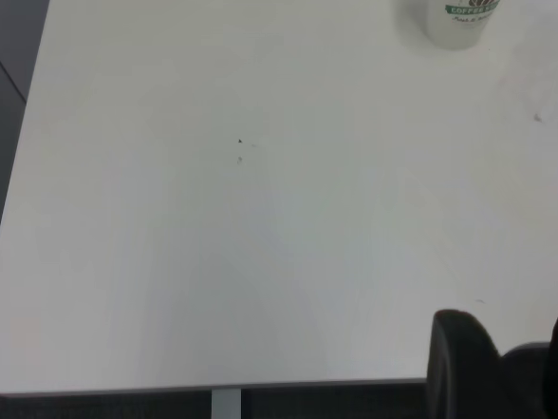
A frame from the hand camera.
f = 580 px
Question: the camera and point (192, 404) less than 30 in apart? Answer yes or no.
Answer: No

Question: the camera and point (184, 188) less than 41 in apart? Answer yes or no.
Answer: Yes

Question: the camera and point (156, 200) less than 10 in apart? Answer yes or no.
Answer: No

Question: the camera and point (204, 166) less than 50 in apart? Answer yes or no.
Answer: Yes

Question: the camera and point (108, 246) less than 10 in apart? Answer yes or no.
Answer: No

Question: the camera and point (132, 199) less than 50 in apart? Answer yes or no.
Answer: Yes

